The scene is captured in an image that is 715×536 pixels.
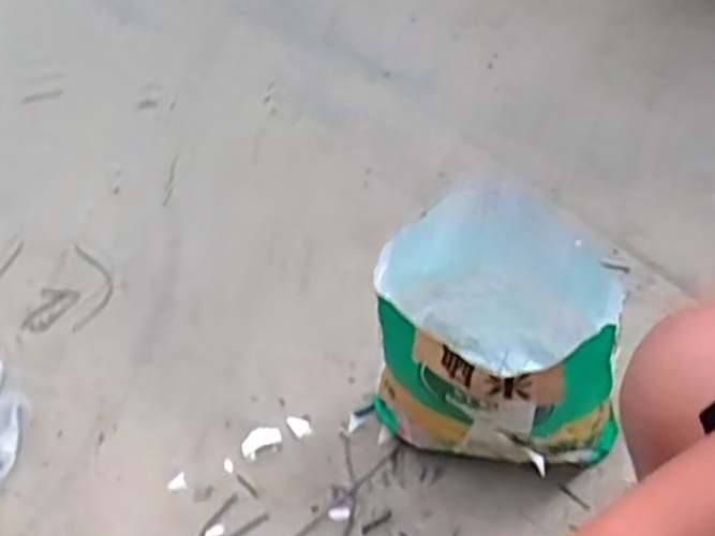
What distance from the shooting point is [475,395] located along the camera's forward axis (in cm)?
76.9

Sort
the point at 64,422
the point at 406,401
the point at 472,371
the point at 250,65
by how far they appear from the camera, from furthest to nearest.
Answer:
the point at 250,65
the point at 64,422
the point at 406,401
the point at 472,371

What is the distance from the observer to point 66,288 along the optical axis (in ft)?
4.079

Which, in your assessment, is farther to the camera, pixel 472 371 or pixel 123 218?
pixel 123 218

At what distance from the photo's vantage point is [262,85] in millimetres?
1595

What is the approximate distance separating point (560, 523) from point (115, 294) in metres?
0.705

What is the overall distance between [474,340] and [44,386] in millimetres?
575

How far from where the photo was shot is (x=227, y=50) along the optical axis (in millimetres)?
1645

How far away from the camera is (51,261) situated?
1292mm

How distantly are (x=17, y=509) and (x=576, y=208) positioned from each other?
830 millimetres

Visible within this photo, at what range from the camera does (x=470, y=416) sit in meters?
0.807

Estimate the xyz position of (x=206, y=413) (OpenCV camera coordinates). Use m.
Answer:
(-0.186, 0.179, 1.047)

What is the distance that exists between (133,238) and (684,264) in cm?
82.7

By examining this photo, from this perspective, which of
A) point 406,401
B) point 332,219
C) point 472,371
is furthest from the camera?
point 332,219

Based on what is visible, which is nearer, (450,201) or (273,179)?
(450,201)

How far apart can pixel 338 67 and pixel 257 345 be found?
708mm

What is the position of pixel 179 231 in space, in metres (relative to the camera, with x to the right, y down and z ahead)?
(-0.277, -0.058, 1.316)

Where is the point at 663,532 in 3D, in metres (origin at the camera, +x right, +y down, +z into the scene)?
(0.100, 0.087, 0.283)

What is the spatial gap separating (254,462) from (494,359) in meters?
0.309

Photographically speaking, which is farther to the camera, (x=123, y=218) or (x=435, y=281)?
(x=123, y=218)

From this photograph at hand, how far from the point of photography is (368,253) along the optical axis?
1214 millimetres

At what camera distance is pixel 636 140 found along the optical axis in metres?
1.407

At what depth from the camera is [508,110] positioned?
1.407 m
